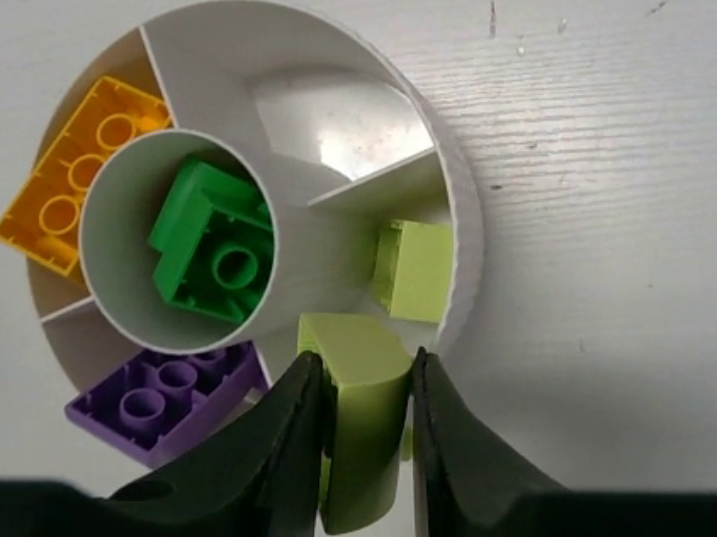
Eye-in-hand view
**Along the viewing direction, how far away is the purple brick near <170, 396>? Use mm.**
214 mm

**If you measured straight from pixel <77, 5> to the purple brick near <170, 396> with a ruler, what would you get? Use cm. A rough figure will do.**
22 cm

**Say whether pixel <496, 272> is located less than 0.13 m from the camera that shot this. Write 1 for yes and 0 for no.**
0

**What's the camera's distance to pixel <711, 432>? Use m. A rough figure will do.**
0.25 m

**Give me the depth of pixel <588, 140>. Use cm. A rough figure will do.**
26 cm

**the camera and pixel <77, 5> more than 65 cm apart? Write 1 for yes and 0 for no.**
0

